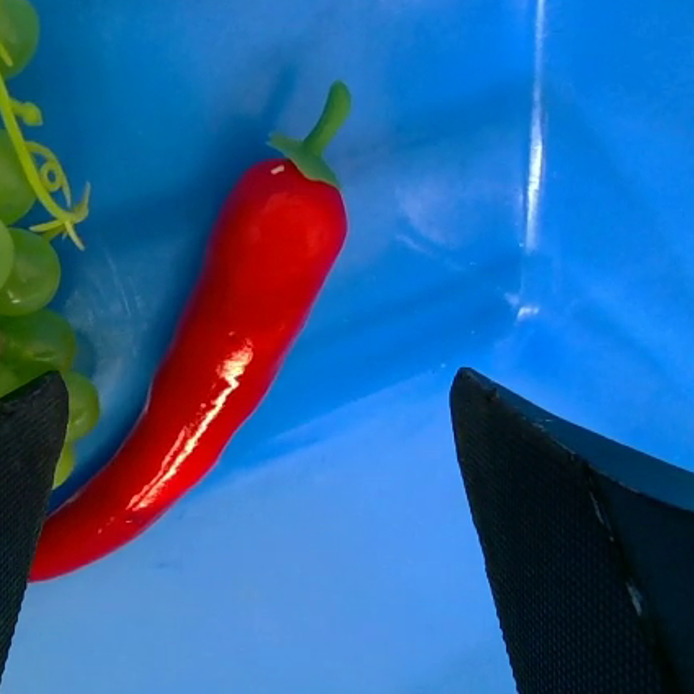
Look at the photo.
Prompt: For the red chili pepper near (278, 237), what's the left/right correction for the gripper in m?
Response: right 0.007

Prompt: Distance the end effector must still advance to draw even with the blue bin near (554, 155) in m?
Response: 0.072

Prompt: How far forward is the red chili pepper, measured from the fingertips along where the gripper points in m?
Response: 0.024

Prompt: You're trying to reach the blue bin. Move left or right?
Response: right

